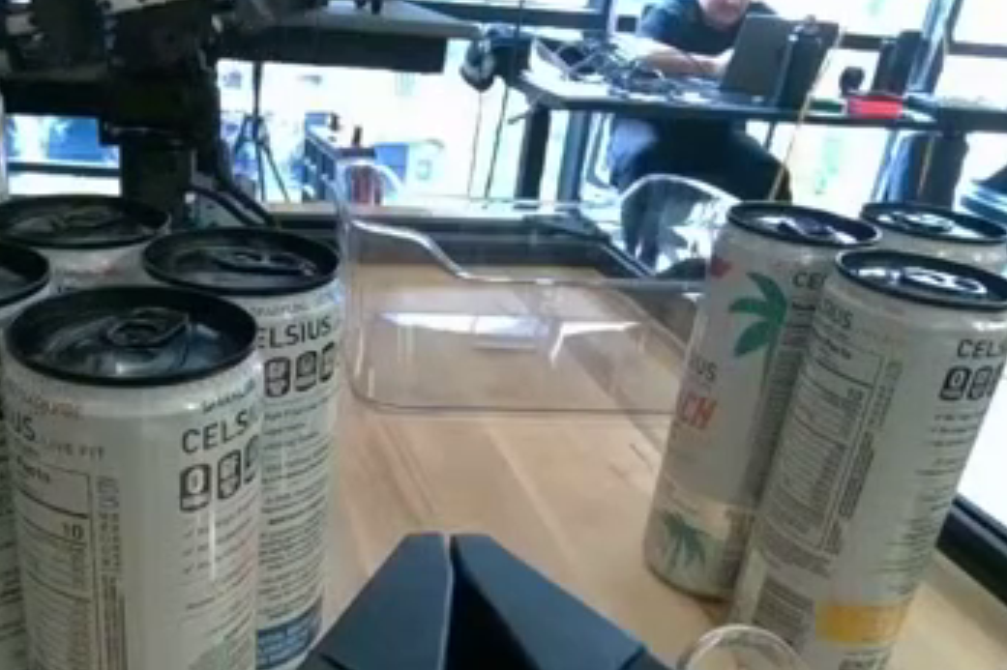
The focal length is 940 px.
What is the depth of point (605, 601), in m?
0.387
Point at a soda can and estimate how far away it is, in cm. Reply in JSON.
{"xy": [921, 311], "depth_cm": 27.5}
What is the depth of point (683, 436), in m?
0.373
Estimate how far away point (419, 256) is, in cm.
78.6
